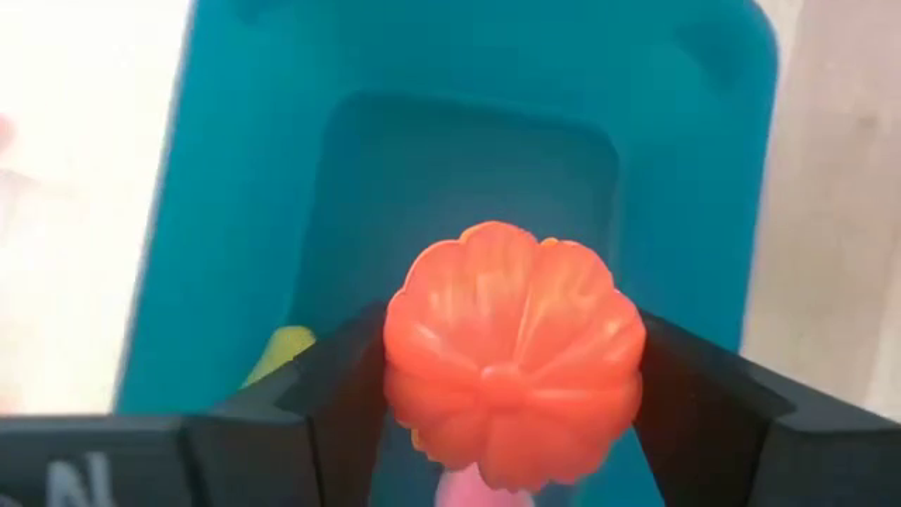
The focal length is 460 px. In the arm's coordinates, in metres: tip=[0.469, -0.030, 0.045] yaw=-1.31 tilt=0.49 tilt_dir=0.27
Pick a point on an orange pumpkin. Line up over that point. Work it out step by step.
Orange pumpkin: at (514, 330)
Going straight down, the gripper lands at: (492, 331)
Gap right in the image ≈ 0.001 m
Gap up in the image ≈ 0.002 m
Image right, in the arm's axes = (cos(yaw), sin(yaw)) = (cos(-1.31), sin(-1.31)) = (0.258, -0.966)
Image up, in the arm's axes = (-sin(yaw), cos(yaw)) = (0.966, 0.258)
Move = gap right × image right + gap up × image up = 0.001 × (0.258, -0.966) + 0.002 × (0.966, 0.258) = (0.002, 0.000) m
Target = tip + move = (0.469, -0.030) + (0.002, 0.000) = (0.471, -0.030) m
Length of the move = √(0.002² + 0.000²) = 0.002 m
Lined up to begin with (within 0.02 m)? 0.002 < 0.02, so yes
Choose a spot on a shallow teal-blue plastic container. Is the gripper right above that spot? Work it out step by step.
Shallow teal-blue plastic container: at (392, 120)
Going straight down, the gripper lands at: (492, 331)
Gap right in the image ≈ -0.031 m
Gap up in the image ≈ 0.074 m
Image right, in the arm's axes = (cos(yaw), sin(yaw)) = (cos(-1.31), sin(-1.31)) = (0.258, -0.966)
Image up, in the arm's axes = (-sin(yaw), cos(yaw)) = (0.966, 0.258)
Move = gap right × image right + gap up × image up = -0.031 × (0.258, -0.966) + 0.074 × (0.966, 0.258) = (0.063, 0.049) m
Target = tip + move = (0.469, -0.030) + (0.063, 0.049) = (0.532, 0.019) m
Length of the move = √(0.063² + 0.049²) = 0.080 m
Lined up (within 0.02 m)? 0.080 ≥ 0.02, so no
